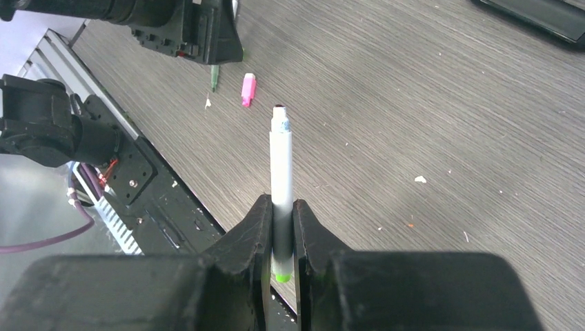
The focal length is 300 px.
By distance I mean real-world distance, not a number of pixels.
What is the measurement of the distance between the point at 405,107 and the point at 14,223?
0.651m

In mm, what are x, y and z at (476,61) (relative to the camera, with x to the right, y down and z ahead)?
(184, -106, 290)

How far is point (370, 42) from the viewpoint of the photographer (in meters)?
0.332

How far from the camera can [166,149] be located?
0.415 m

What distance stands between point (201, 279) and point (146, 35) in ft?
1.011

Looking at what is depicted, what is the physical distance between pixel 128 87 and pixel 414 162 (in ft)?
1.405

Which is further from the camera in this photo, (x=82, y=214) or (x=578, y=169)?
(x=82, y=214)

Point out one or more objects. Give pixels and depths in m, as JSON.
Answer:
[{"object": "white pen", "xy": [281, 163], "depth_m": 0.122}]

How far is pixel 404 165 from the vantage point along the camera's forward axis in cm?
30.0

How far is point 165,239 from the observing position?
389 millimetres

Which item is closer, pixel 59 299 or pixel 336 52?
pixel 59 299

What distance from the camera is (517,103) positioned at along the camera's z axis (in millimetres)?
273

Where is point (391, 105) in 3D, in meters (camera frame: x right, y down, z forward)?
(0.108, -0.067, 0.313)

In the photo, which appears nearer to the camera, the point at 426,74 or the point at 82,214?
the point at 426,74

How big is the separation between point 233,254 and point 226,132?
0.319 meters

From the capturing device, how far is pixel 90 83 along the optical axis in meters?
0.493

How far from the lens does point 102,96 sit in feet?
1.569

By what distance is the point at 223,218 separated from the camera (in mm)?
365
